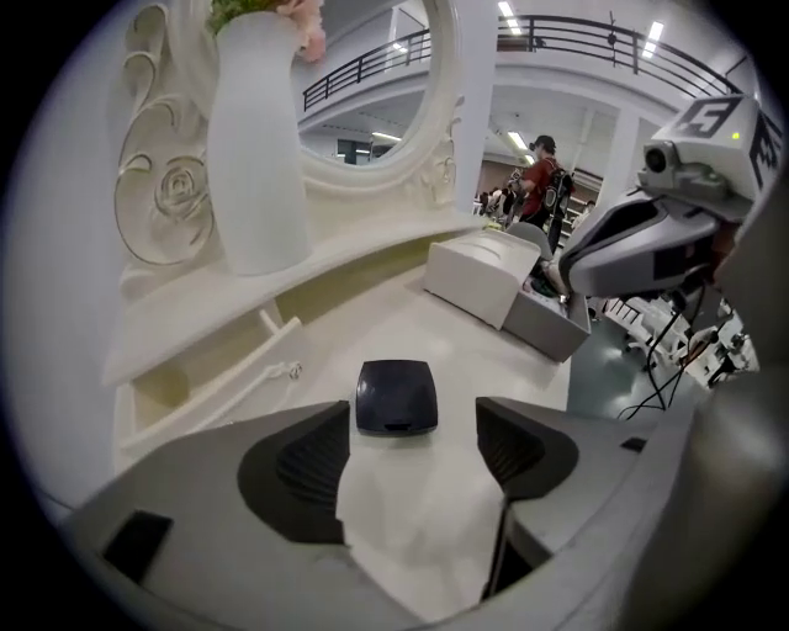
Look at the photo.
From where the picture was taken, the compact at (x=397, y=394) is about 146 mm away.
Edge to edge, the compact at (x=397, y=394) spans 67 mm.
